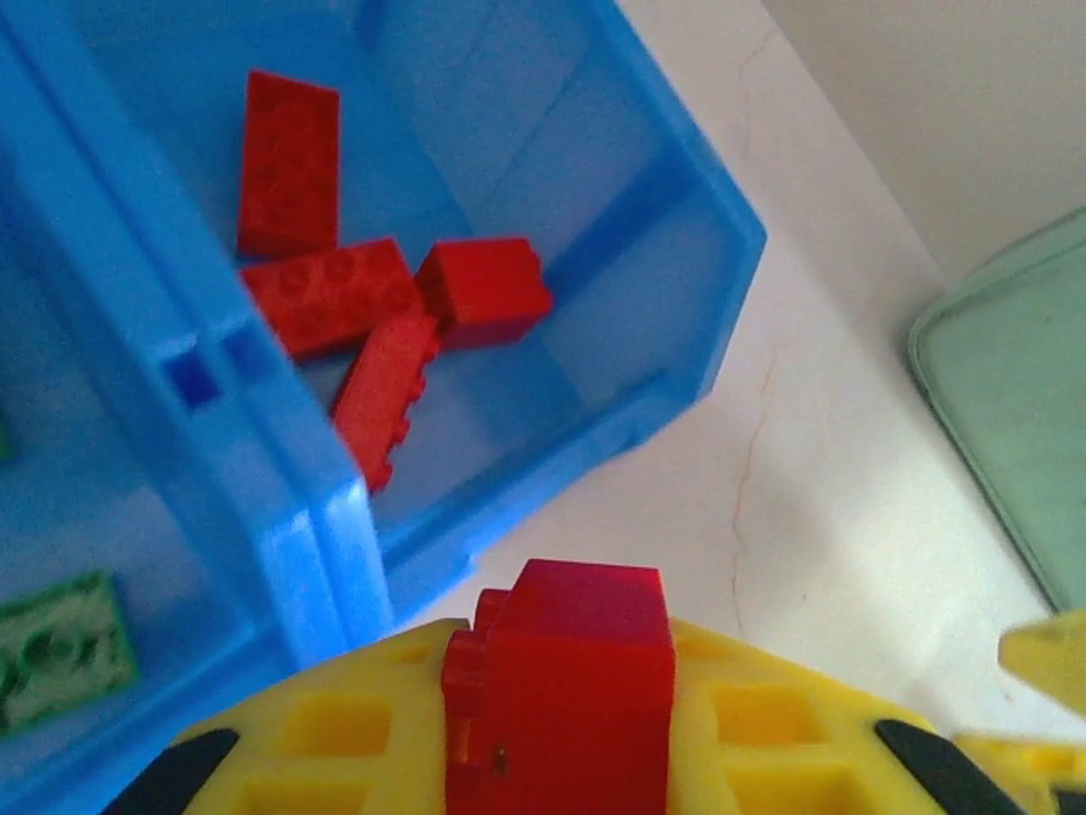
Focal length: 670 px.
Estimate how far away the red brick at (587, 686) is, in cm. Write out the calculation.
Real size ≈ 2.4 cm
Edges: (443, 686), (672, 686)
Size in pixels = 672 − 443 = 229 px
Distance = focal length × real size / size in pixels = 670 × 2.4 / 229 = 7.0 cm
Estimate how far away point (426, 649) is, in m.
0.081
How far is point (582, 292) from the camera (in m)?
0.254
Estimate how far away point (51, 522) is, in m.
0.189
